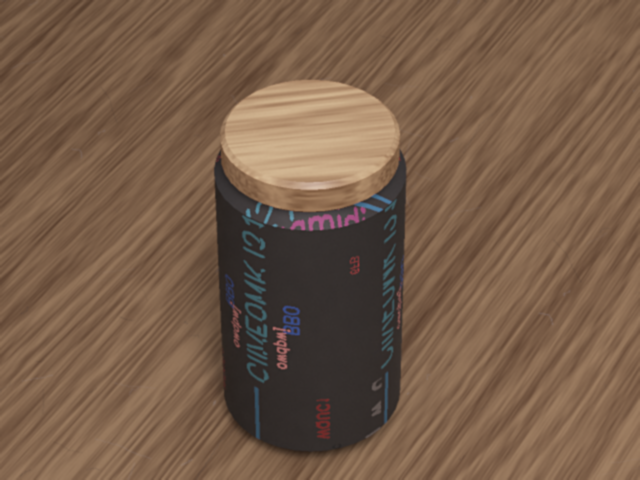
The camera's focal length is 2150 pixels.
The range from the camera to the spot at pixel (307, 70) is 1.15 metres.
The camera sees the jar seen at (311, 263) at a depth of 0.86 metres.
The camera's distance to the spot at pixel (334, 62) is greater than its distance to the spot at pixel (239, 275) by 0.28 metres.
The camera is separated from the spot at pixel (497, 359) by 0.98 metres.
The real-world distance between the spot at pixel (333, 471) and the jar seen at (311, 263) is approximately 0.11 metres.
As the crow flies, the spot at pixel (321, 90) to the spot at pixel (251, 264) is 0.08 metres.
